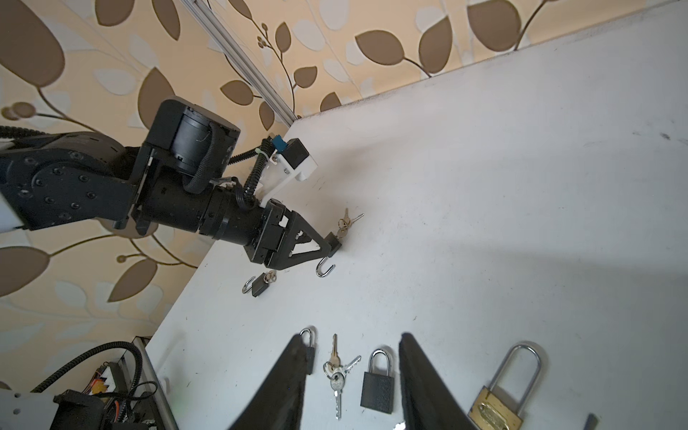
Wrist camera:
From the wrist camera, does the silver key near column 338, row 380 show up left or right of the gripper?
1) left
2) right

1

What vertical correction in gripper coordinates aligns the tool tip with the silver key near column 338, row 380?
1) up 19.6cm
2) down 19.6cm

2

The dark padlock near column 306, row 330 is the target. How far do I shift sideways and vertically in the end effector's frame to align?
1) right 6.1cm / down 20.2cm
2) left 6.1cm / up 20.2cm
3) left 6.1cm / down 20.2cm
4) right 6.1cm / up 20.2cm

3

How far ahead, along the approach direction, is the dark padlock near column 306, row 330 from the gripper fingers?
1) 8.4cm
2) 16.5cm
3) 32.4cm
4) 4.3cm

2

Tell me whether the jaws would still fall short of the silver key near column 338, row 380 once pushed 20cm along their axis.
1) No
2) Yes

1

